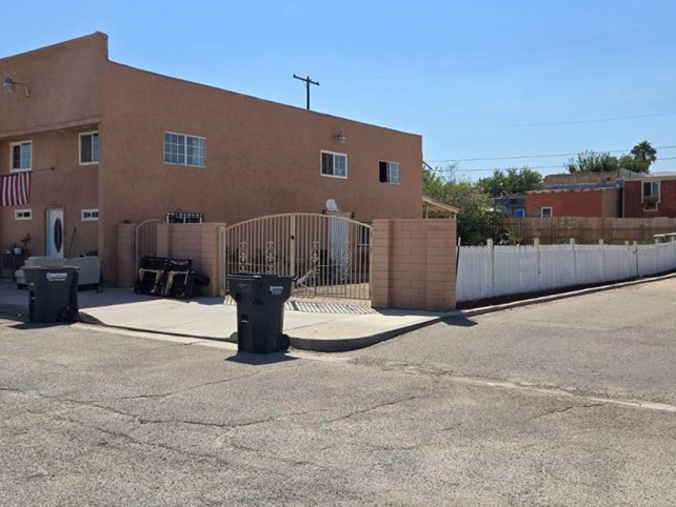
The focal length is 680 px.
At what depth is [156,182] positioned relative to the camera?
795 inches

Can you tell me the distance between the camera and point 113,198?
746 inches

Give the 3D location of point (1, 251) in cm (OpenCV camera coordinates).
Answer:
(-1094, -6, 2240)

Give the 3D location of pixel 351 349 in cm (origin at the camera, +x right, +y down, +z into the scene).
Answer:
(21, 148, 1051)

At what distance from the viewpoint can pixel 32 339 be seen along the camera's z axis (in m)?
11.6

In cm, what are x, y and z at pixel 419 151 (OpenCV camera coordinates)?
(398, -495, 3301)

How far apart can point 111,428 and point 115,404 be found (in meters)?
0.91

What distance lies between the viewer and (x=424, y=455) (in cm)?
547

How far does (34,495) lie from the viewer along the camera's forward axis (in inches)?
183

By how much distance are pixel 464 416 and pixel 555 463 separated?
1.47 metres

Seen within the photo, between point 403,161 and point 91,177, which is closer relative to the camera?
point 91,177

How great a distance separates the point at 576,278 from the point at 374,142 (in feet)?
43.6

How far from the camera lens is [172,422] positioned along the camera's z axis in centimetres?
642

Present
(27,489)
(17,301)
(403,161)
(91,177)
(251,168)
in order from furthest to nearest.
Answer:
1. (403,161)
2. (251,168)
3. (91,177)
4. (17,301)
5. (27,489)

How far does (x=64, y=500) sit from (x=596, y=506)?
3.48m

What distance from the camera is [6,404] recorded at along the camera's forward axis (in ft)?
23.2

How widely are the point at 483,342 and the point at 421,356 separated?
53.4 inches

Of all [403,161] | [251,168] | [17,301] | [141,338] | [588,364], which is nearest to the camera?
[588,364]

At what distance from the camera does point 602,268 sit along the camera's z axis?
68.5 feet

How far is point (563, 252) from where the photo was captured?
60.5 ft

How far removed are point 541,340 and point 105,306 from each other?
9462 mm

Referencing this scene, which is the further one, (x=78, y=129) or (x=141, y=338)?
(x=78, y=129)

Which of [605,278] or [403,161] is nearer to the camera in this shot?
[605,278]
